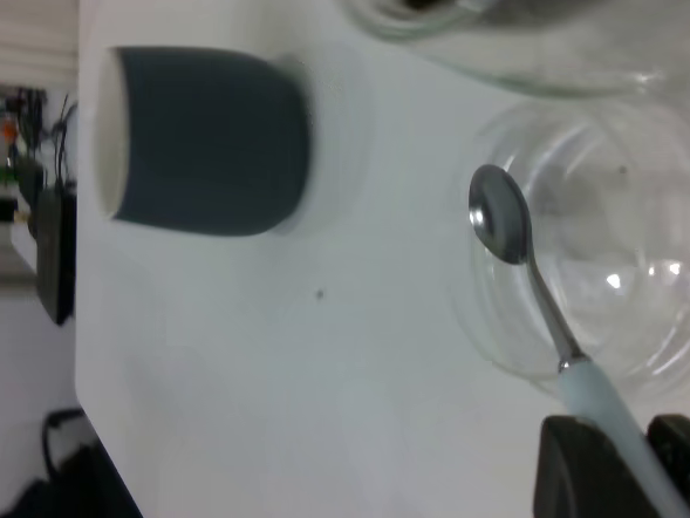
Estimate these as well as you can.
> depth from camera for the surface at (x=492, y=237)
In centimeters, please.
around 19.5 centimeters
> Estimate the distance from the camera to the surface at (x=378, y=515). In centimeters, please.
around 29.7 centimeters
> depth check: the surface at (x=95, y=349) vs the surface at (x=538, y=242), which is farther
the surface at (x=95, y=349)
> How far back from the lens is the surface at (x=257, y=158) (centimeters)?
around 32.3 centimeters
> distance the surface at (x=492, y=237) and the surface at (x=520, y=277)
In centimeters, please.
around 3.1 centimeters
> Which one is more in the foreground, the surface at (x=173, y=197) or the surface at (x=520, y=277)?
the surface at (x=520, y=277)
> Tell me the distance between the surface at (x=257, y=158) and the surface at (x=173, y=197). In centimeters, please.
around 4.1 centimeters
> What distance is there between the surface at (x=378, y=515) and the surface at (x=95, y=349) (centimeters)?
around 60.4 centimeters
